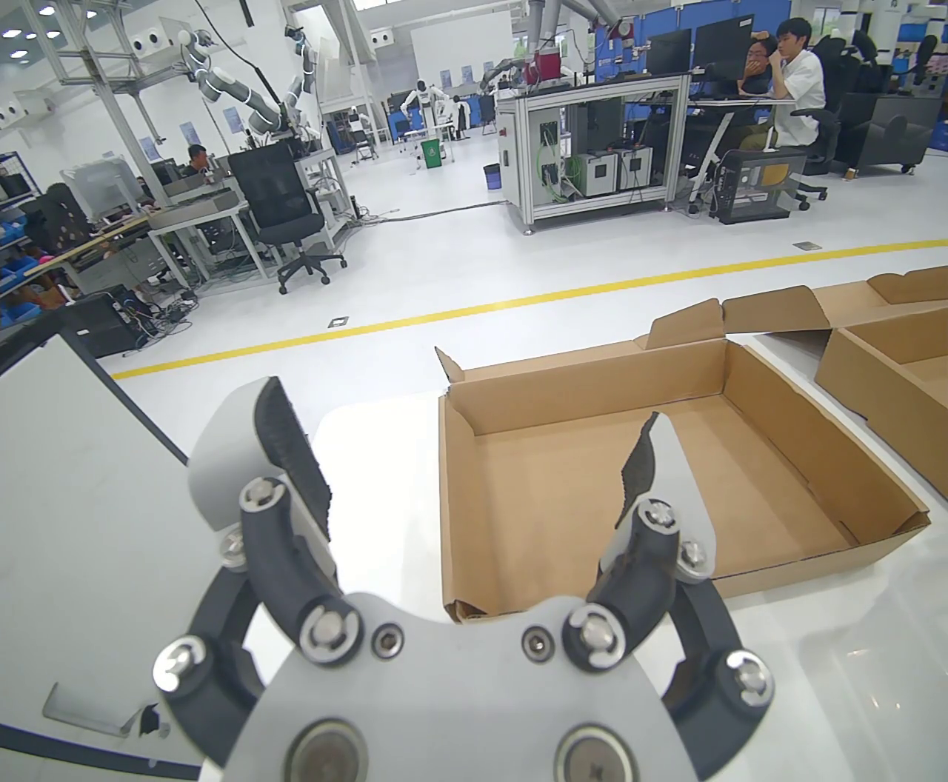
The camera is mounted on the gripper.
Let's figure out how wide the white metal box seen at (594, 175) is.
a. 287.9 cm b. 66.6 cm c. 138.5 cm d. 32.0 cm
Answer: d
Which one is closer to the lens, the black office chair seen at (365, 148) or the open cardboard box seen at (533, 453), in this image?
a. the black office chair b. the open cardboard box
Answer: b
